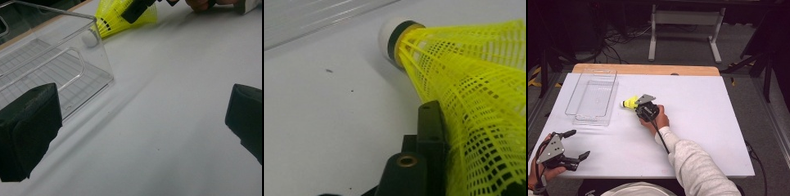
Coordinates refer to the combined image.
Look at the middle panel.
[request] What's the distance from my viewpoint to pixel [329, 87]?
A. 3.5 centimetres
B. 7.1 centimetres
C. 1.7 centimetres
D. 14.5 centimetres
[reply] D. 14.5 centimetres
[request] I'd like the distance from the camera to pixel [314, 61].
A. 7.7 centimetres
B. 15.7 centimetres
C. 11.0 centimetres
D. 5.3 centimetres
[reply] B. 15.7 centimetres
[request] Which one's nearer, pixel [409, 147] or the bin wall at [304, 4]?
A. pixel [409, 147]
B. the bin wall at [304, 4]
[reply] A. pixel [409, 147]
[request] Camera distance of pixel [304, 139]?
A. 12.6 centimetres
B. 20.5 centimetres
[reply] A. 12.6 centimetres
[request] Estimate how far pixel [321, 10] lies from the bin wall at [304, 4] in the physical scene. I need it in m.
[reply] 0.014 metres
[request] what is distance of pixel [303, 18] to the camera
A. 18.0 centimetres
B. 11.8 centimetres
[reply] A. 18.0 centimetres
